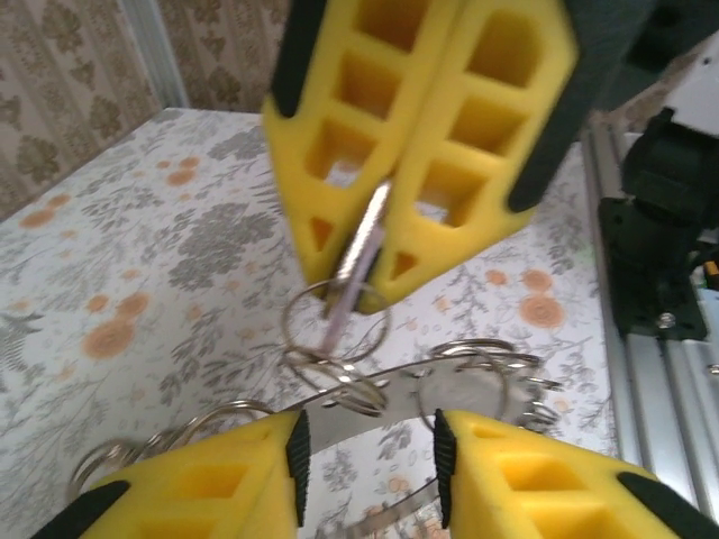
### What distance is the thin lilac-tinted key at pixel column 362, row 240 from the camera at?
Roughly 0.076 m.

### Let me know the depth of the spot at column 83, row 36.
Roughly 0.662 m.

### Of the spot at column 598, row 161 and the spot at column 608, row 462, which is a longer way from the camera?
The spot at column 598, row 161.

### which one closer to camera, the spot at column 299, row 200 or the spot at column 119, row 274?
The spot at column 299, row 200.

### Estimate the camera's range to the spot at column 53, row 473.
Roughly 0.314 m.

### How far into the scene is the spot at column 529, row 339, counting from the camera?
Roughly 0.378 m.

